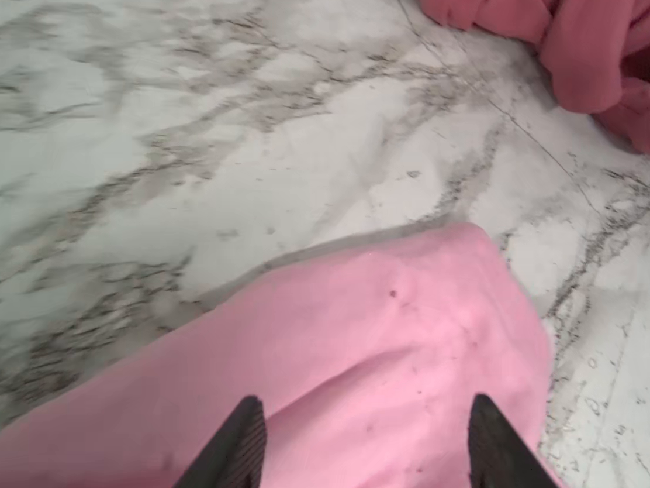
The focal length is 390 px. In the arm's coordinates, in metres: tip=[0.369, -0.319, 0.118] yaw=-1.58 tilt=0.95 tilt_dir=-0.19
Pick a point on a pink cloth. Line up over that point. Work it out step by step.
Pink cloth: pixel (332, 350)
Where the gripper would land: (307, 411)
Gap right in the image ~ 0.011 m
Gap up in the image ~ 0.025 m
Image right, in the arm's axes = (cos(yaw), sin(yaw)) = (cos(-1.58), sin(-1.58)) = (-0.009, -1.000)
Image up, in the arm's axes = (-sin(yaw), cos(yaw)) = (1.000, -0.009)
Move = gap right * image right + gap up * image up = 0.011 * (-0.009, -1.000) + 0.025 * (1.000, -0.009) = (0.025, -0.011) m
New position = tip + move = (0.369, -0.319) + (0.025, -0.011) = (0.394, -0.330) m
Length of the move = sqrt(0.025**2 + (-0.011)**2) = 0.027 m
Already lined up (within 0.02 m)? 0.027 >= 0.02, so no
